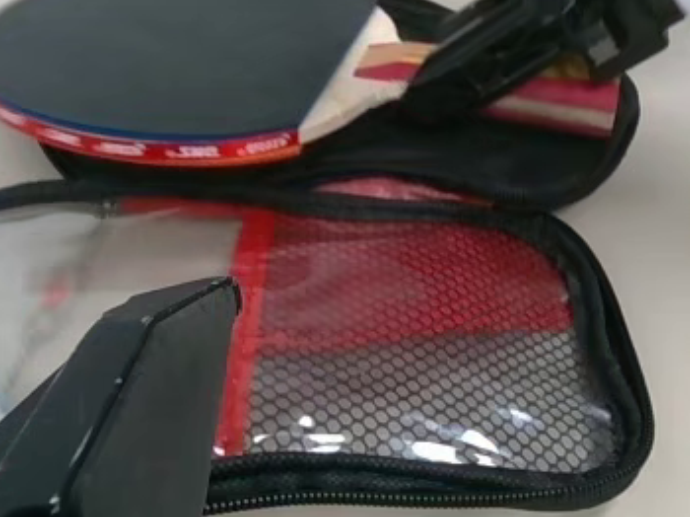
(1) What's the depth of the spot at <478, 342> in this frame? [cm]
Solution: Around 22.7 cm
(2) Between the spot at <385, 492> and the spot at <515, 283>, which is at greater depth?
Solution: The spot at <515, 283>
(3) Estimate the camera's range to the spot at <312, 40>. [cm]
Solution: Around 30.9 cm
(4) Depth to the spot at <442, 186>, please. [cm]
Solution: Around 27.1 cm
